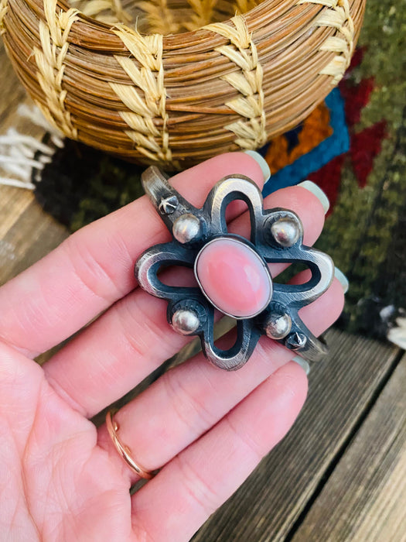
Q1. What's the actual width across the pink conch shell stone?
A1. 15 millimeters

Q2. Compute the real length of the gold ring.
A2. 20 millimeters

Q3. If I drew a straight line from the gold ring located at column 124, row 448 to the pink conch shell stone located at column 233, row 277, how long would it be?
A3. 57 millimeters

